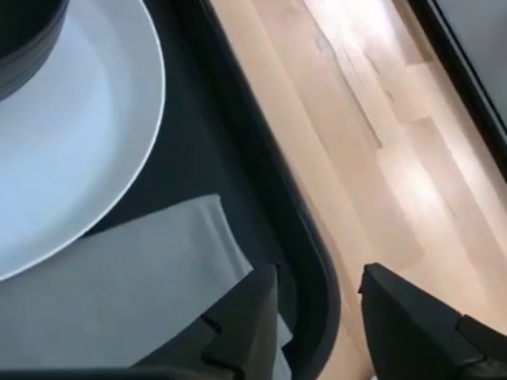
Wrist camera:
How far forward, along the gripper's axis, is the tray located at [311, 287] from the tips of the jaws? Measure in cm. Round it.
around 15 cm

